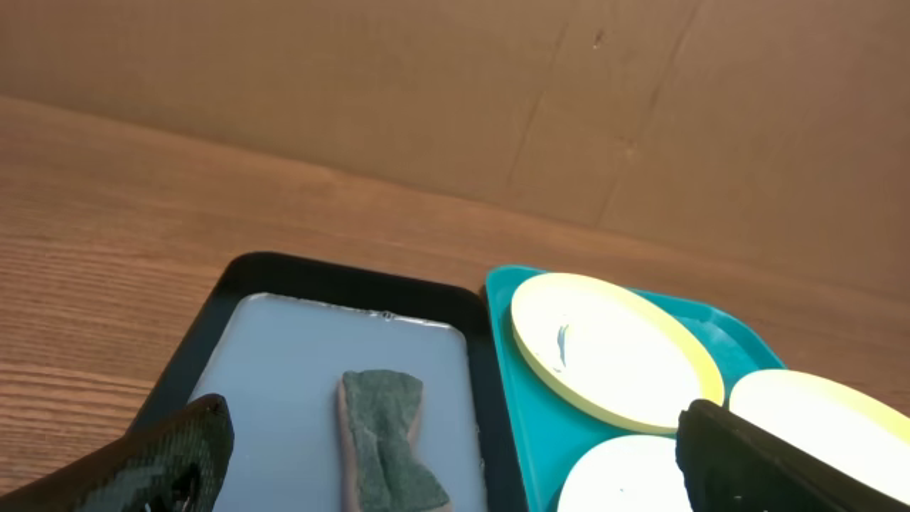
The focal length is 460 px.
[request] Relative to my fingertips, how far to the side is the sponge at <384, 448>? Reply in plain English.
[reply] The side-to-side move that centers the gripper on the sponge at <384, 448> is 3.8 cm to the left.
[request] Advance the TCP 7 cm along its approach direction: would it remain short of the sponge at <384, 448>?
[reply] Yes
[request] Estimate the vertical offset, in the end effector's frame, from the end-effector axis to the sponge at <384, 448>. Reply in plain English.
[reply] Measured in the wrist cam image, the sponge at <384, 448>'s vertical distance from the end effector's aim line is 12.7 cm down.
